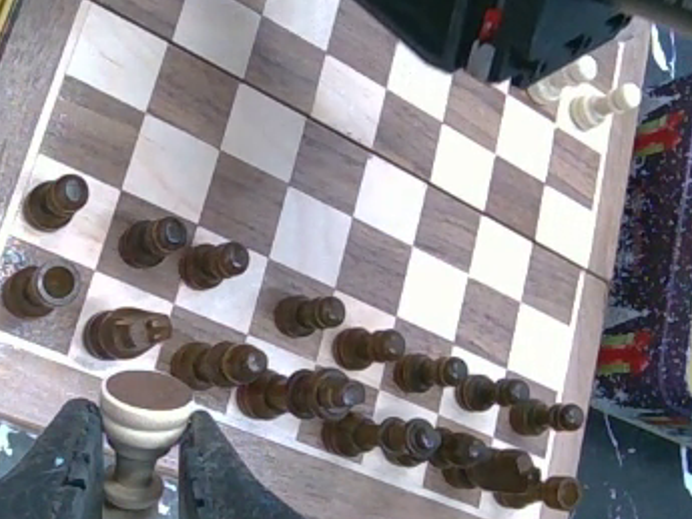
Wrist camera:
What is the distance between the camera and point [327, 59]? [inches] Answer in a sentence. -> Looking through the camera, point [327, 59] is about 13.8 inches away.
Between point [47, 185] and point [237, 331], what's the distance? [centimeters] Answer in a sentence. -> distance from point [47, 185] to point [237, 331] is roughly 8.6 centimeters
